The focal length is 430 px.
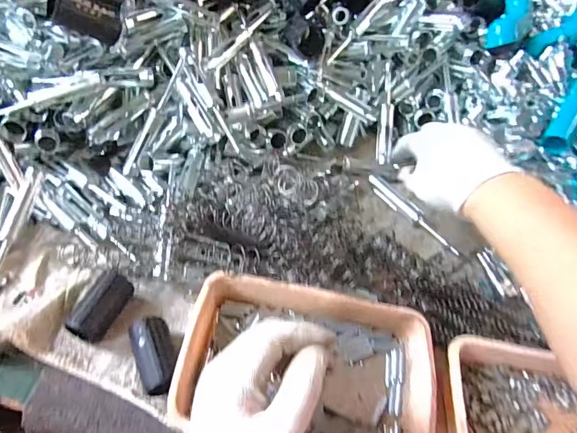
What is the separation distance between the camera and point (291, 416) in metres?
0.226

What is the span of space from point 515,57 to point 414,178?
0.967 ft

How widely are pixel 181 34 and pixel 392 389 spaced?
0.427 m

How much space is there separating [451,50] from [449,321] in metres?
0.400

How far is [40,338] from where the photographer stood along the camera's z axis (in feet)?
1.158

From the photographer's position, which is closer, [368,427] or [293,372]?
[293,372]

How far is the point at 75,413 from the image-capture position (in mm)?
329

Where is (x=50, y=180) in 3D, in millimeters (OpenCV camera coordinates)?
(-257, -38, 445)

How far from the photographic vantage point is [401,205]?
51.2cm

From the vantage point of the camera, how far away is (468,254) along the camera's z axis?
18.79 inches

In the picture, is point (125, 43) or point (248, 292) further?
point (125, 43)

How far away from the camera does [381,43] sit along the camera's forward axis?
0.605 m

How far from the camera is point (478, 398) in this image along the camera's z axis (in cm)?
37.3

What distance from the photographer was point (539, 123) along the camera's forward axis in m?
0.577

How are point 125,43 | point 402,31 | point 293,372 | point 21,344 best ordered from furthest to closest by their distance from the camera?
1. point 402,31
2. point 125,43
3. point 21,344
4. point 293,372

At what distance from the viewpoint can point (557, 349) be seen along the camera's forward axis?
0.974 feet

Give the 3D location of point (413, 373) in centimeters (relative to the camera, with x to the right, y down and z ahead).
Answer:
(10.5, 13.3, 35.7)

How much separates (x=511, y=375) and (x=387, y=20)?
46.0 cm

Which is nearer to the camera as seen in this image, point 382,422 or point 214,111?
point 382,422

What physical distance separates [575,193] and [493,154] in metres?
0.190

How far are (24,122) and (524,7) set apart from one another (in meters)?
0.653

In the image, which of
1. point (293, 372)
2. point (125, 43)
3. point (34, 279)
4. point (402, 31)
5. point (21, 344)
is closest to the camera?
point (293, 372)

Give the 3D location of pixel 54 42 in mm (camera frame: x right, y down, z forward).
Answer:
(-244, -180, 444)
